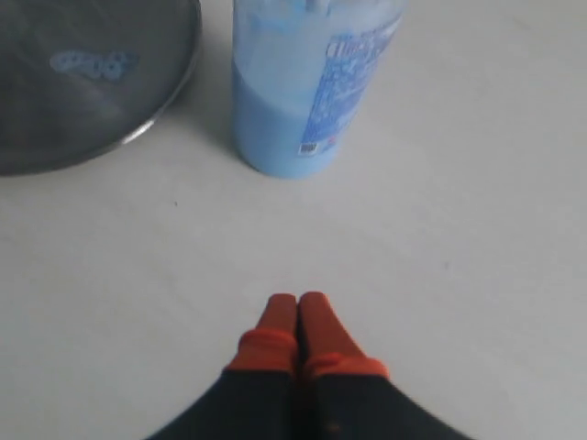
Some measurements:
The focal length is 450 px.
the spot at (277, 240) observed depth: 320 millimetres
the spot at (468, 180)–the spot at (529, 225) distance: 58 millimetres
3D distance between the spot at (285, 40) and the spot at (202, 300): 173 millimetres
range the spot at (277, 240) to the spot at (184, 244): 64 millimetres
